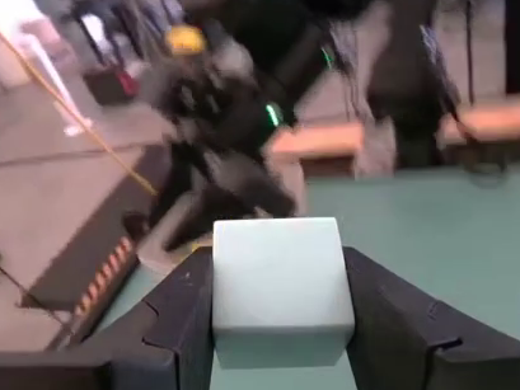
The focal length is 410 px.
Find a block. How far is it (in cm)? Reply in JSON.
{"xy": [281, 295], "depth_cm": 9.0}
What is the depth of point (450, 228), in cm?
44.8
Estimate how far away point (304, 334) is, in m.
0.088
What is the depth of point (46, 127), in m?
4.282
